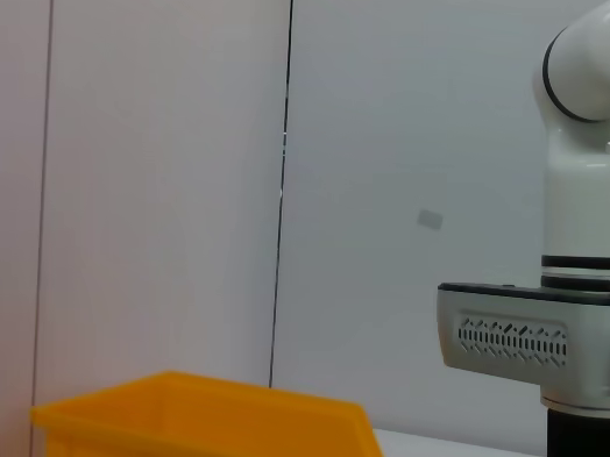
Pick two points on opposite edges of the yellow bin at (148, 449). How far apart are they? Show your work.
Physical size: about 22.3 cm
Edges: (47, 440), (375, 440)
Apparent size = 375 - 47 = 328 px
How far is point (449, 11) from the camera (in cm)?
84.5
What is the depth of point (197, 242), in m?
0.73
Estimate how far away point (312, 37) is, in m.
0.89
